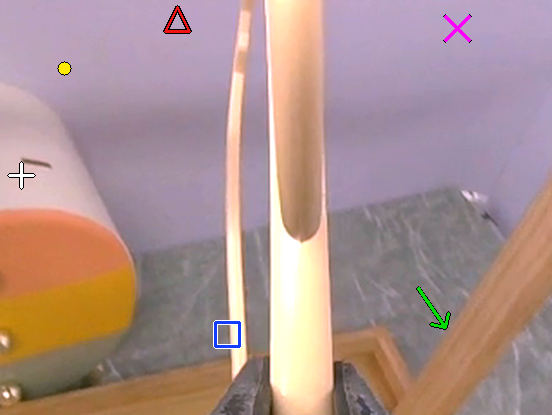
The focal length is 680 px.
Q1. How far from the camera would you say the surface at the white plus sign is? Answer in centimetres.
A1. Looks like 50.3 centimetres.

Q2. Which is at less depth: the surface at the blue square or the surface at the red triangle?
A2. I'd say the surface at the red triangle.

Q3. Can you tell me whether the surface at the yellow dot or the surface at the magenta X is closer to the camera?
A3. The surface at the yellow dot is nearer.

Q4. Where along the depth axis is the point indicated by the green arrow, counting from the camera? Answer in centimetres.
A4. Maybe 79.7 centimetres.

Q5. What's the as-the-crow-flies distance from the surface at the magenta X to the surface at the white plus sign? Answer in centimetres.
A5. Roughly 48.6 centimetres in a straight line.

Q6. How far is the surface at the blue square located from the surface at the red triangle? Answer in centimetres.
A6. Roughly 32.5 centimetres in a straight line.

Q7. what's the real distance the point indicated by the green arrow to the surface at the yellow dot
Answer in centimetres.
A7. Somewhere around 50.3 centimetres.

